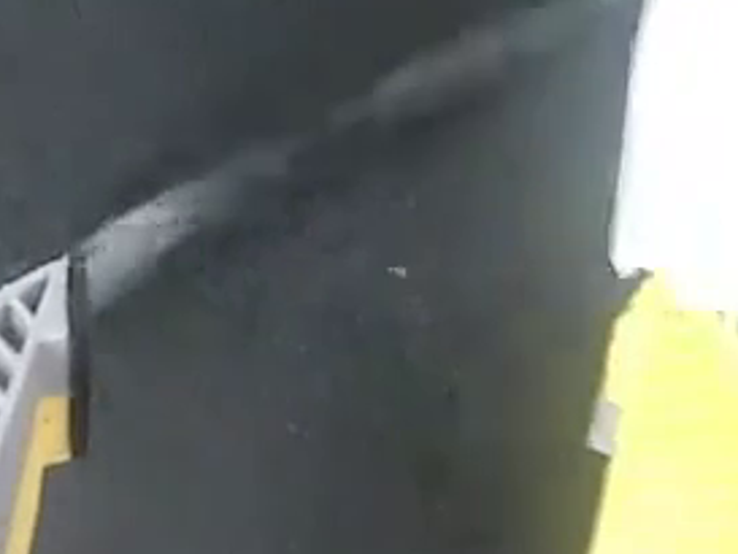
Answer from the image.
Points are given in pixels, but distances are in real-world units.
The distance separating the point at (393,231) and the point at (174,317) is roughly 35 millimeters.
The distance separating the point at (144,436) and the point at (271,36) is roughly 62 millimeters.
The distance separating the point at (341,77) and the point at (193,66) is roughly 22 millimeters.
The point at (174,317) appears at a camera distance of 183 millimeters.
